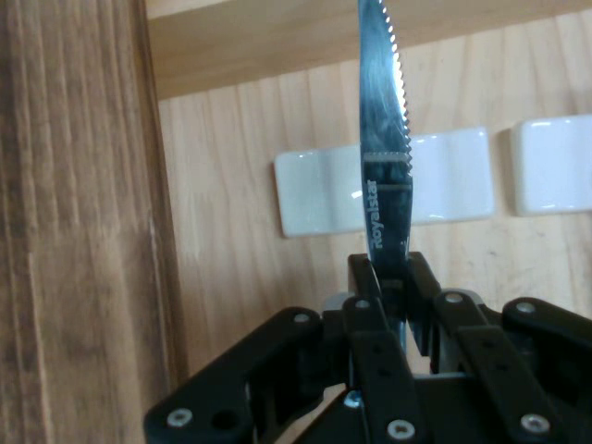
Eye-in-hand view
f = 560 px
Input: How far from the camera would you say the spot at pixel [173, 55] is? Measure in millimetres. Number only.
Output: 263
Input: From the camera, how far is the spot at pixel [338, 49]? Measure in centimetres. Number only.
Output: 28.2
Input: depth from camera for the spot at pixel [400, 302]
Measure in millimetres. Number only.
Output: 187
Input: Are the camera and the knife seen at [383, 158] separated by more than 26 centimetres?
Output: No
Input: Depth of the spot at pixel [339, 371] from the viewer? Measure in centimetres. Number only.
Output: 14.6
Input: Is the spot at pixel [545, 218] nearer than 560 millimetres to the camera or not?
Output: Yes
